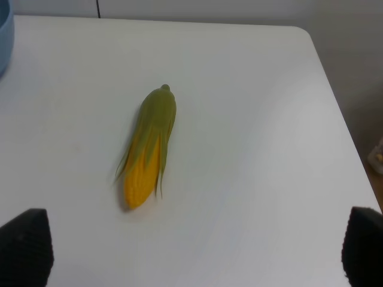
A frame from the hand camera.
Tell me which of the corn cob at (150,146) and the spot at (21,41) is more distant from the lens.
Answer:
spot at (21,41)
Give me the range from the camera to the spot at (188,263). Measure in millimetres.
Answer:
383
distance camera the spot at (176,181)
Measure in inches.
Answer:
17.6
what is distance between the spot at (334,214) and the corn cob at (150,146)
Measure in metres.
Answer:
0.233
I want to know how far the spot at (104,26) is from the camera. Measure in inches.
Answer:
25.1
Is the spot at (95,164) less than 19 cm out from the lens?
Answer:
No
